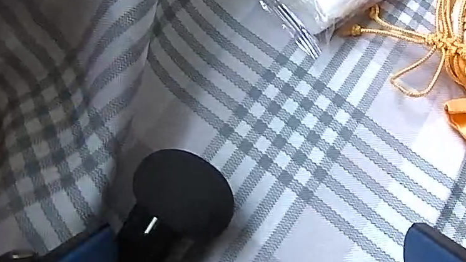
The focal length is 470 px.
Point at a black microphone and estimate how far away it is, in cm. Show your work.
Pixel: (184, 197)
Edges: (127, 217), (210, 241)
Span in pixels = sqrt((210 - 127)^2 + (241 - 217)^2) = 86 px
Real span: about 3.1 cm
Distance = focal length * real span / span in pixels = 470 * 3.1 / 86 = 16.9 cm
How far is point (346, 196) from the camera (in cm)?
18.6
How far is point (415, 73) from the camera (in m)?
0.210
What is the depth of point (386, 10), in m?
0.226
